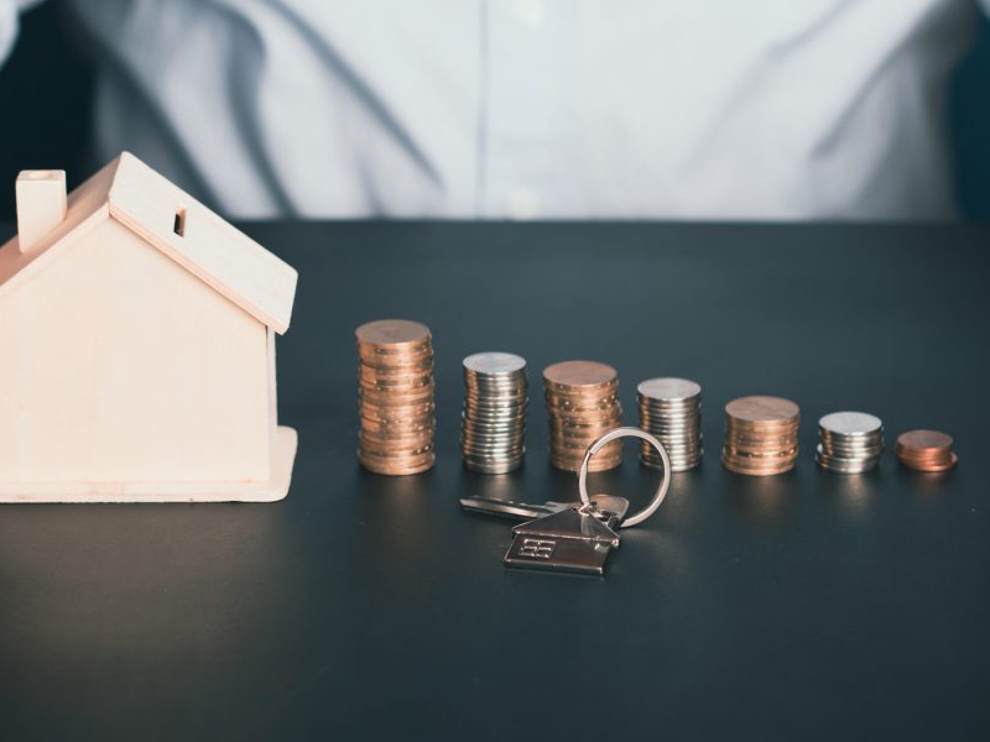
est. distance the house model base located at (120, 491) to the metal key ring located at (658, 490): 17 cm
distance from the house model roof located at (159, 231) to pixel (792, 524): 21 cm
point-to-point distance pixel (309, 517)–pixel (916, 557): 18 cm
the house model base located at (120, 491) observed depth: 68 cm
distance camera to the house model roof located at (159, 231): 67 cm
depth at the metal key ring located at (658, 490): 68 cm
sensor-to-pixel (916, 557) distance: 64 cm
